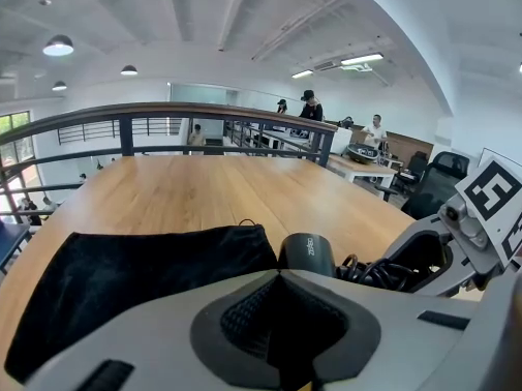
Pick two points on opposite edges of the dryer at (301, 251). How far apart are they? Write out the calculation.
Physical size ≈ 5.1 cm
Endpoints: (281, 248), (332, 257)
Size in the image = √((332 − 281)² + (257 − 248)²) = 52 px
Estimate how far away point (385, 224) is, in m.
0.370
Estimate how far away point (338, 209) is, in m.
0.414
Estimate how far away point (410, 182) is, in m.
2.951
